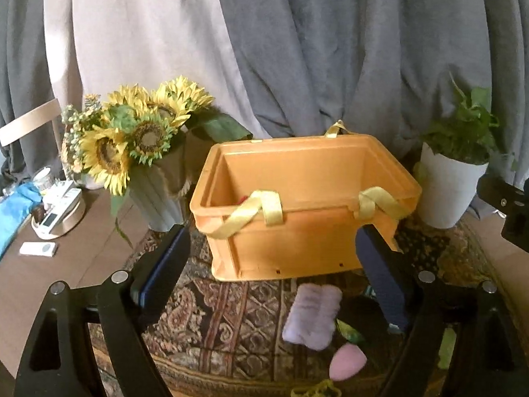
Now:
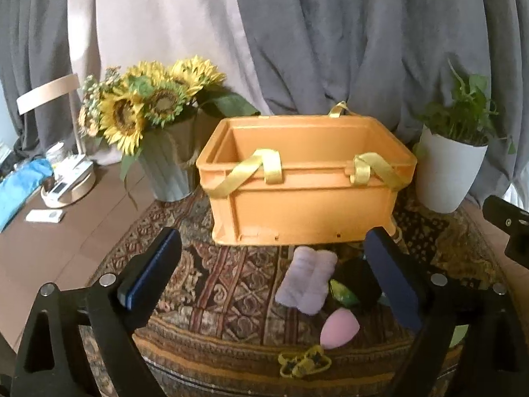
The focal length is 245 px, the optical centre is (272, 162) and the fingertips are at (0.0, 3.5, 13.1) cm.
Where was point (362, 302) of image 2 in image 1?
[369, 340]
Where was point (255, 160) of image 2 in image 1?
[253, 203]
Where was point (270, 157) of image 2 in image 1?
[270, 200]
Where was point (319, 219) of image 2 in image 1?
[321, 252]
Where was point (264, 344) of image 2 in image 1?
[275, 380]
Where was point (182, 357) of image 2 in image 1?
out of view
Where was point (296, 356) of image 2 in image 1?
[307, 391]
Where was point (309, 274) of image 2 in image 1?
[315, 313]
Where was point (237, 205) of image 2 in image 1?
[235, 242]
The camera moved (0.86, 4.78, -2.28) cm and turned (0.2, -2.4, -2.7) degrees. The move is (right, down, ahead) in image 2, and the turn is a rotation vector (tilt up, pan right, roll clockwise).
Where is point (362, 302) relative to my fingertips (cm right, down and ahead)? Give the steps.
Same point in image 1: (369, 340)
Lens distortion: too large to triangulate
Estimated depth ≈ 20.8 cm
Right of the camera ≈ 9.2 cm
Down from the camera ≈ 14.3 cm
From the fingertips = (right, down, depth) - fingertips = (9.2, 14.3, 20.8) - (0.0, 3.5, 13.1) = (9.2, 10.8, 7.7) cm
Would the fingertips close on that exact spot? no
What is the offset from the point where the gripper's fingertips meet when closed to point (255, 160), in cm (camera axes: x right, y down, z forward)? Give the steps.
Same point in image 1: (253, 203)
Lens distortion: small
Without the rotation = (253, 203) rotated by (-0.2, 2.4, 2.7) degrees = (261, 203)
Shift in y = 203 - 160 = 43 px
Pixels from centre = 203 - 162 = 41 px
Depth = (focal length * move down - pixels from centre * move ahead) / shift = (245 * 4.78 - 41 * (-2.28)) / 43 = (1171.1 - (-93.48)) / 43 = 1264.58 / 43 = 29.4 cm
Right of the camera = (x - centre x) * depth / focal length = (255 - 272) * 29.4 / 245 = -2.0 cm
Down from the camera = (y - centre y) * depth / focal length = (160 - 162) * 29.4 / 245 = -0.2 cm
From the fingertips = (right, down, depth) - fingertips = (-2.0, -0.2, 29.4) - (0.0, 3.5, 13.1) = (-2.0, -3.7, 16.3) cm
Would the fingertips close on that exact spot? no
